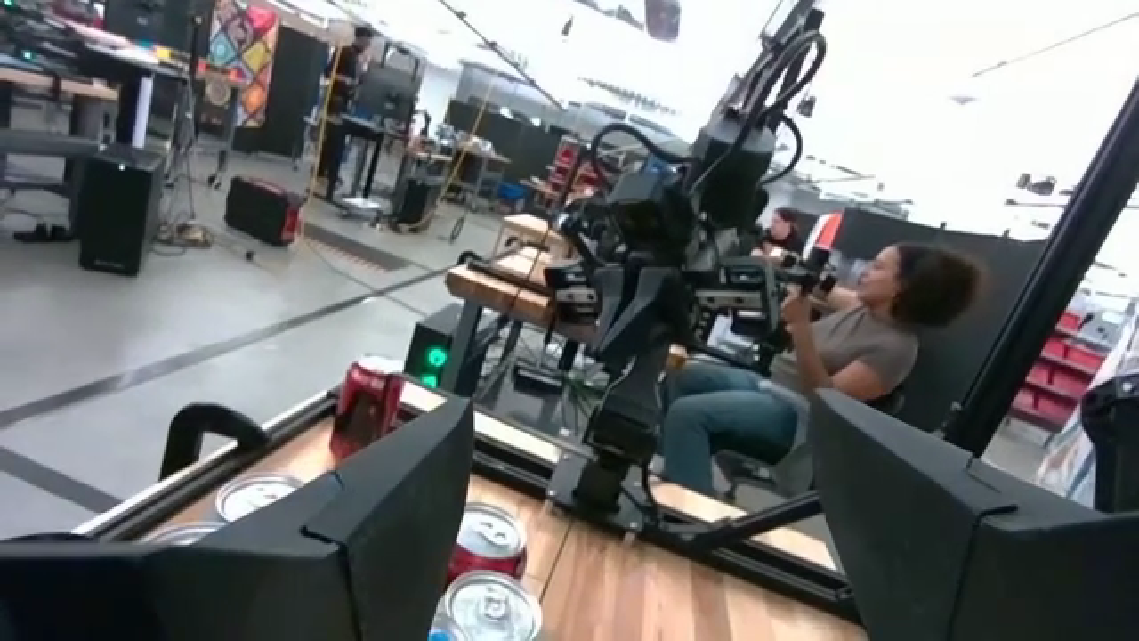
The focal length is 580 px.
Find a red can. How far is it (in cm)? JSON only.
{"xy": [369, 392], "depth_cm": 64.5}
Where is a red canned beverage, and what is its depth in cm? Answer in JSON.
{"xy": [492, 535], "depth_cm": 37.3}
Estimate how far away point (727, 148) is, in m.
0.44
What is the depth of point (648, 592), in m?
0.64
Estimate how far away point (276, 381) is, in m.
2.53
